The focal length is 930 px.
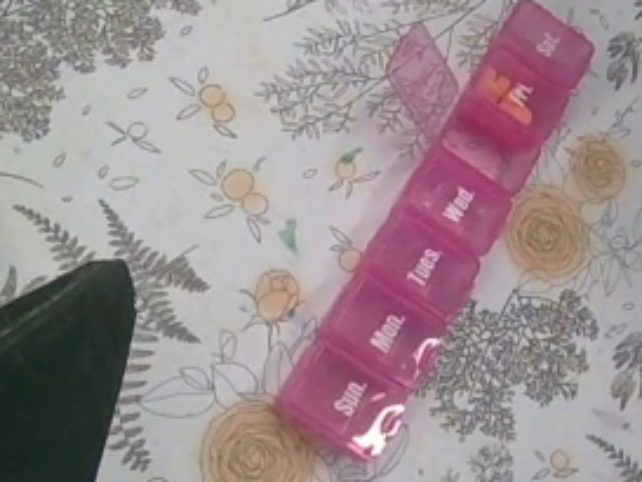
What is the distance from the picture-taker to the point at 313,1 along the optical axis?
1.240ft

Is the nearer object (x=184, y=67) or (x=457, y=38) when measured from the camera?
(x=184, y=67)

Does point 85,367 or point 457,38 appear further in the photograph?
point 457,38

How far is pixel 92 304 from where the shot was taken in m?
0.138

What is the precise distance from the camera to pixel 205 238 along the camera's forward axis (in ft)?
1.121

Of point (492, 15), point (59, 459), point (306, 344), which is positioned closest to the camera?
point (59, 459)

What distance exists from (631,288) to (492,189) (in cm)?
8.3

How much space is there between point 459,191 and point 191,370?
11.7cm

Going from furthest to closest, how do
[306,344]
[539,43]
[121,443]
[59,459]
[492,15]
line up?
[492,15] → [539,43] → [306,344] → [121,443] → [59,459]

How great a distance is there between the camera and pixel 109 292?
0.145 meters

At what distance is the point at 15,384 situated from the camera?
0.368 feet

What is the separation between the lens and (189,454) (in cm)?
32.2

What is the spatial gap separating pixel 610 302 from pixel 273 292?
0.141 metres

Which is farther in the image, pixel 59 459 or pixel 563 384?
pixel 563 384

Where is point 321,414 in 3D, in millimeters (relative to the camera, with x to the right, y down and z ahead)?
(1, 57, 313)

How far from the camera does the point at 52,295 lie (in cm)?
12.8

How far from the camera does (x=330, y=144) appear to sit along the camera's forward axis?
0.364 meters

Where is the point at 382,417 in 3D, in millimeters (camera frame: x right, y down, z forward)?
(21, 59, 317)

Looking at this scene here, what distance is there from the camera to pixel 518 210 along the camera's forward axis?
14.83 inches

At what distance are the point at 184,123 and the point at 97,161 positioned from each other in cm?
3.5

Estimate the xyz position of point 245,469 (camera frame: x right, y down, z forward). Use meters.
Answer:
(-0.025, 0.077, 0.325)

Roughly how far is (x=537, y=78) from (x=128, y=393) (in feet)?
0.651

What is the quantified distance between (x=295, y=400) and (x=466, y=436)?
7.4 centimetres
